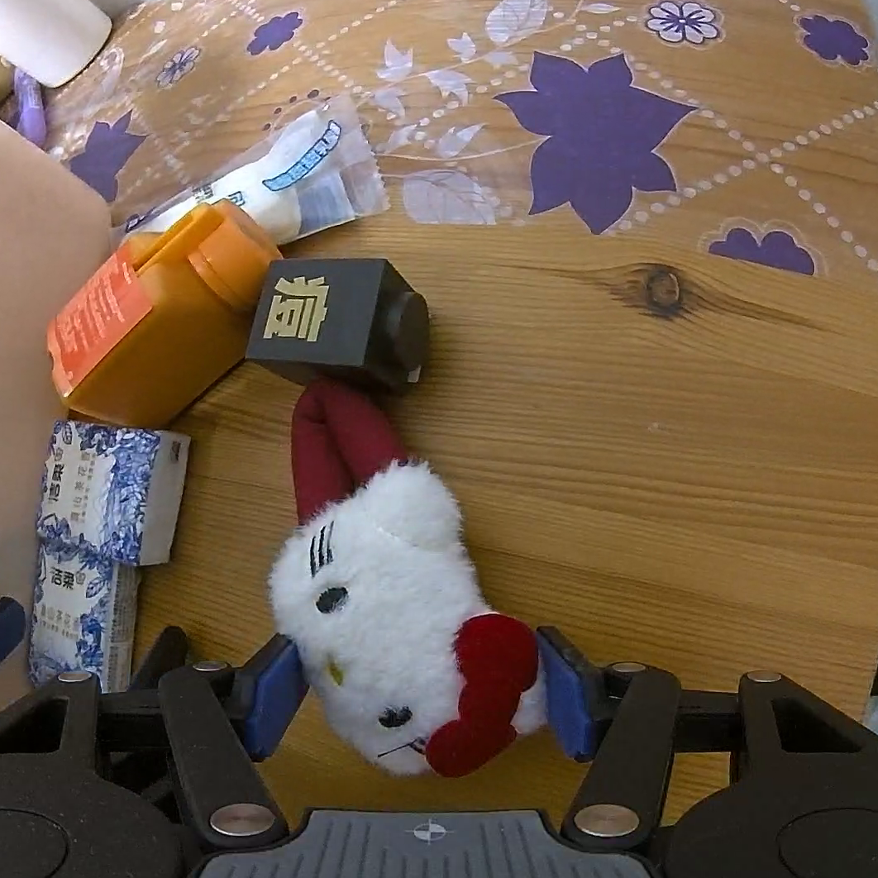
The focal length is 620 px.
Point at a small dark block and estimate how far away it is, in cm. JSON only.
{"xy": [345, 319], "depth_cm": 15.8}
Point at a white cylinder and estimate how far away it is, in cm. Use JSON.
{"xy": [33, 39], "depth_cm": 25.4}
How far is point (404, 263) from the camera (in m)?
0.19
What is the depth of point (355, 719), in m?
0.13
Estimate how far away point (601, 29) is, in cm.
17.6
